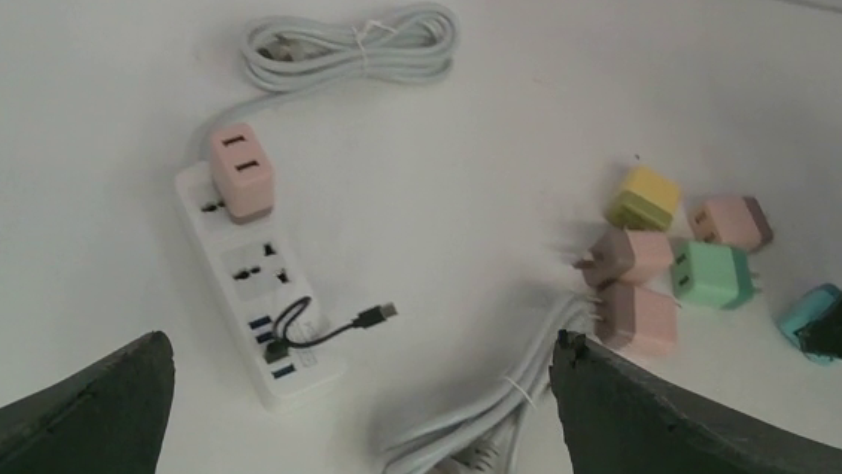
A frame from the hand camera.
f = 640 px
1. In pixel coordinates where y counts downward from the top row, which of the pink plug at [240, 161] or the white power strip has the larger y value?
A. the pink plug
B. the white power strip
B
2. Does nudging the white power strip toward the right edge of the picture mean closing in on the teal plug at [714, 283] sideways?
A. yes
B. no
A
3. After a quarter turn counterclockwise, is the teal plug at [714, 283] below or above the pink plug at [240, 161]?
A. below
B. above
B
4. Starting from the centre of the picture, which direction leads away from the pink plug at [240, 161], left or right?
A. right
B. left
A
5. Should the camera pan right to bring the white power strip to the centre of the shot?
A. no
B. yes
A
